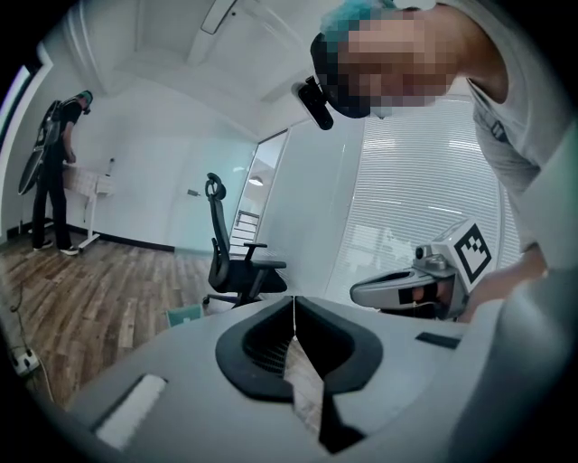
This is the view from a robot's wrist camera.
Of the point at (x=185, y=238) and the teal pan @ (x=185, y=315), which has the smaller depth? The teal pan @ (x=185, y=315).
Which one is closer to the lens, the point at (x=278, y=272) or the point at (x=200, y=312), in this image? The point at (x=200, y=312).
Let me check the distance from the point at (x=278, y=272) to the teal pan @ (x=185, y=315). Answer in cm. Around 95cm.
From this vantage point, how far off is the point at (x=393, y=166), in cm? Around 84cm.
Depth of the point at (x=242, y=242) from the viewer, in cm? Around 300cm.
